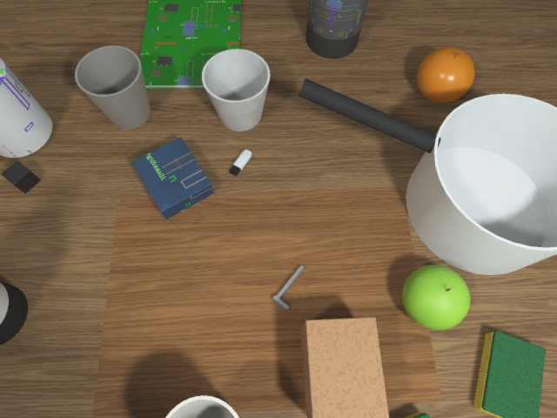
<question>Given 30 inches, is the sponge located at x=510, y=377 nearer the camera than that? Return a boolean.</question>
<answer>true</answer>
<question>Give me the range from the camera to the spot at x=520, y=369. Give it in inches.</question>
<answer>17.7 inches</answer>
<question>Now find how far the hex key located at x=286, y=287 is from the pot located at x=480, y=175. Give it in inches.</question>
<answer>12.7 inches</answer>
<question>For the hex key located at x=286, y=287 and the cup located at x=114, y=77, which is farther from the camera?</question>
<answer>the cup</answer>
<question>Along the viewing direction, how far away is the spot at x=323, y=310? Give it in inches.</question>
<answer>19.6 inches</answer>
<question>Find the distance between the pot located at x=480, y=175 and the camera. Give it in inches.</question>
<answer>22.5 inches</answer>
<question>Is it the case that the spot at x=376, y=5 lies farther from the camera than the spot at x=511, y=246? Return a boolean.</question>
<answer>true</answer>
